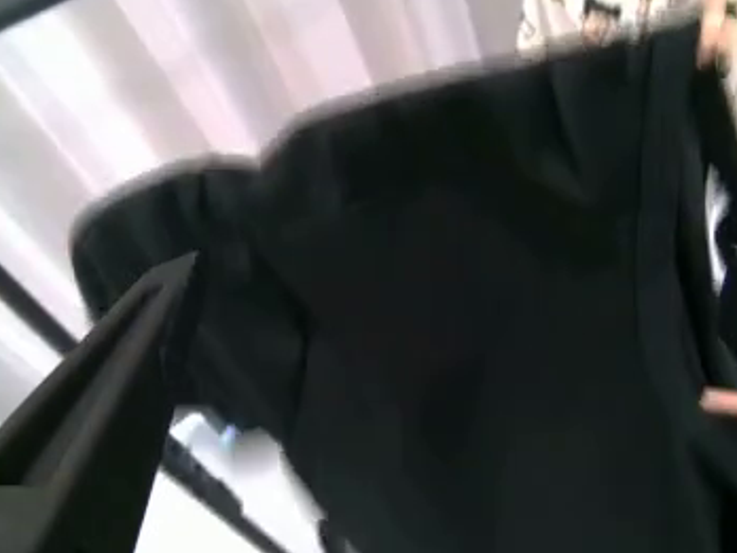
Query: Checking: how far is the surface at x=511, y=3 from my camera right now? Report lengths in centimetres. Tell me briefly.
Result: Along the camera's viewing axis, the surface at x=511, y=3 is 124.2 centimetres out.
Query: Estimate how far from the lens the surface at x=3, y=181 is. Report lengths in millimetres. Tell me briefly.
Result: Relative to the camera, the surface at x=3, y=181 sits at a depth of 1190 millimetres.
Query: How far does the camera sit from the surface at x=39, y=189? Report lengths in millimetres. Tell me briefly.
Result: The surface at x=39, y=189 appears at a camera distance of 1220 millimetres.
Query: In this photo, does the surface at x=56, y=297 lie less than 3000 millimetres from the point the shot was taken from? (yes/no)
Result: Yes.
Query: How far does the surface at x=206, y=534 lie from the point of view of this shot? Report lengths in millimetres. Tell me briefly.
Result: Measured from the camera, the surface at x=206, y=534 is 1481 millimetres away.
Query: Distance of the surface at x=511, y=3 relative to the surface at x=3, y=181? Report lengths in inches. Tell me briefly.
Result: Measured in 3D, the distance from the surface at x=3, y=181 to the surface at x=511, y=3 is 36.8 inches.
